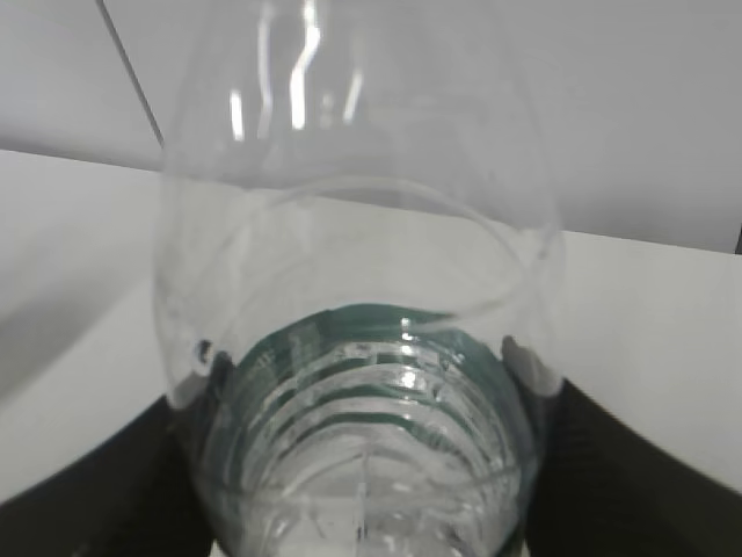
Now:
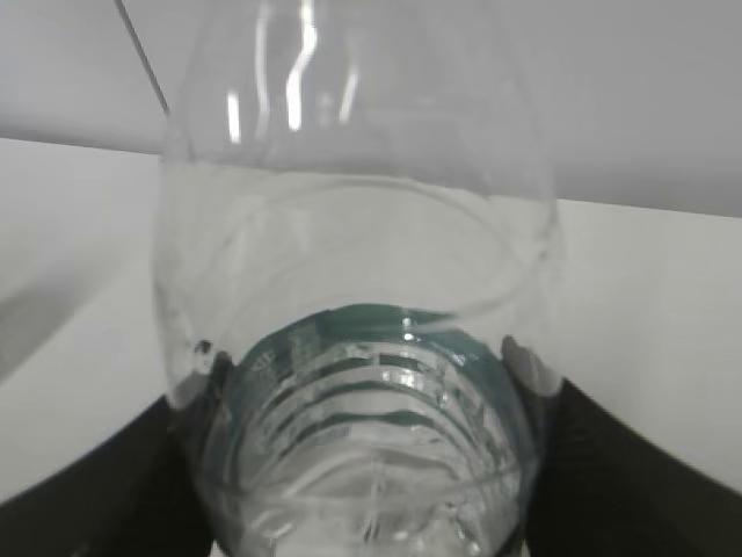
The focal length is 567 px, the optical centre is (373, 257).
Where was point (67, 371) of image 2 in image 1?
[76, 380]
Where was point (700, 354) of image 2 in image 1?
[670, 368]
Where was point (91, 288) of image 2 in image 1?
[94, 298]
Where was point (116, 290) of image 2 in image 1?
[120, 300]
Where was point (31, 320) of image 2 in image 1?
[37, 329]
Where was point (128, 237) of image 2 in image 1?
[128, 247]
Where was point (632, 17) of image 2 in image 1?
[612, 55]
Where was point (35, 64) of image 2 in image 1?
[32, 72]
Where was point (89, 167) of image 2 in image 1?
[86, 175]
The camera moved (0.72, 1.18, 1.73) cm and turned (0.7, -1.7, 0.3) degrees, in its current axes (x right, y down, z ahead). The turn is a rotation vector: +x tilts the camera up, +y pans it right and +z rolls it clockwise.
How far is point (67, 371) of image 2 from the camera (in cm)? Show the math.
In image 1: (76, 380)
Lens distortion: small
Corrected for the turn = (76, 380) rotated by (-0.7, 1.7, -0.3) degrees = (97, 387)
Disparity in x = 97 - 67 = 30 px
Pixels from centre = 97 - 373 = -276 px
Depth = (focal length × move right - pixels from centre × move ahead) / disparity = (567 × 0.72 - (-276) × 1.73) / 30 = (408.24 - (-477.48)) / 30 = 885.72 / 30 = 29.5 cm
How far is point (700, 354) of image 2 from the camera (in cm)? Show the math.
In image 1: (670, 368)
Lens distortion: small
Corrected for the turn = (670, 368) rotated by (-0.7, 1.7, -0.3) degrees = (693, 375)
Disparity in y = 375 - 354 = 21 px
Pixels from centre = 375 - 257 = 118 px
Depth = (focal length × move down - pixels from centre × move ahead) / disparity = (567 × 1.18 - 118 × 1.73) / 21 = (669.06 - 204.14) / 21 = 464.92 / 21 = 22.1 cm
